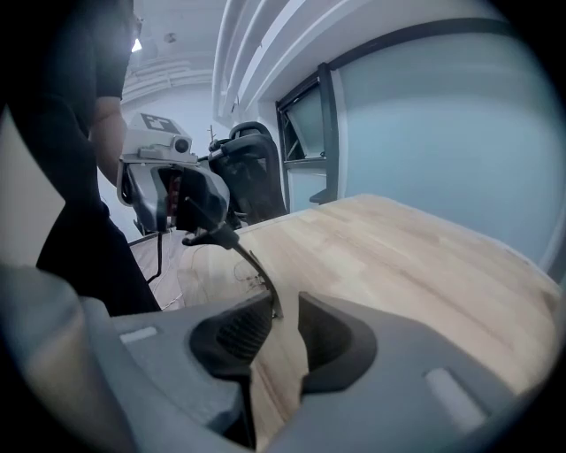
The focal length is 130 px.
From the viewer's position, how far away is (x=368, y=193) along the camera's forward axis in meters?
0.958

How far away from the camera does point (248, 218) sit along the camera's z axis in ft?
2.218

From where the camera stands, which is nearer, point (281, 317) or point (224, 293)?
point (281, 317)

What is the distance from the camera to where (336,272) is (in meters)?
0.202

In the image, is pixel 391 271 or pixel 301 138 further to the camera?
pixel 301 138

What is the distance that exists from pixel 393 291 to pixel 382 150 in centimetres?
100.0

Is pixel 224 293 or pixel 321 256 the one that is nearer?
pixel 224 293

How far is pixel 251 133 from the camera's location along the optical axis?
52.4 centimetres

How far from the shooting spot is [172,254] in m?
1.616

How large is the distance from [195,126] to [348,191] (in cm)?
269.8

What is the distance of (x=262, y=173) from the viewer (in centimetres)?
50.9

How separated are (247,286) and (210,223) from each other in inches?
5.16

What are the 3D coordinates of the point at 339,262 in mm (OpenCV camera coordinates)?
(97, 65, 223)

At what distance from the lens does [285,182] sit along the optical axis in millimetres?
1969

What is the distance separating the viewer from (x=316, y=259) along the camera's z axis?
23.7cm

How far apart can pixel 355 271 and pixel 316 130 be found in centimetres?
166.7

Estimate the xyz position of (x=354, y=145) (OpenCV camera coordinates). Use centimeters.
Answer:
(56.3, -65.0, 91.4)
